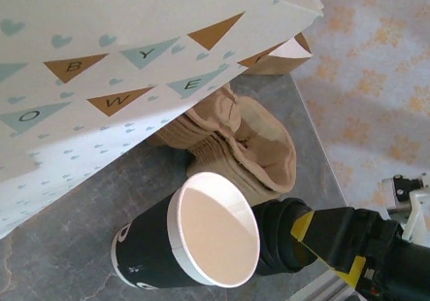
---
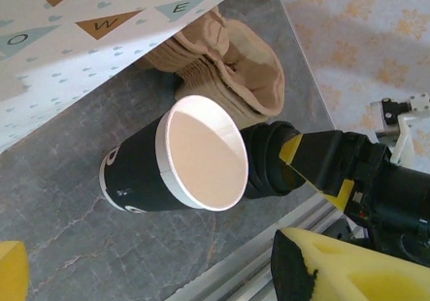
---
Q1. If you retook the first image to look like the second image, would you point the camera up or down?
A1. down

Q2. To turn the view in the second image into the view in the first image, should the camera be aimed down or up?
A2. up

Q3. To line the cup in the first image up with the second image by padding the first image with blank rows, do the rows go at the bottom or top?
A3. bottom

